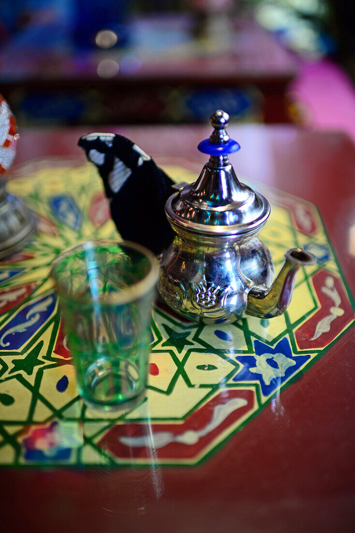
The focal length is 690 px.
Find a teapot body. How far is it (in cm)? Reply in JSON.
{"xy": [212, 276], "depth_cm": 45.2}
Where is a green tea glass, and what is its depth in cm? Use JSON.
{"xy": [107, 319], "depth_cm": 39.3}
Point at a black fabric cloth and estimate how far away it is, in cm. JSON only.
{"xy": [132, 188], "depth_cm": 51.6}
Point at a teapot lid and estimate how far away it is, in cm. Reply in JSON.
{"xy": [218, 192], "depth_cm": 44.5}
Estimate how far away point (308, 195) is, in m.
0.678
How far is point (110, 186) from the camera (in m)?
0.523
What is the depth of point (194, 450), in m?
0.403
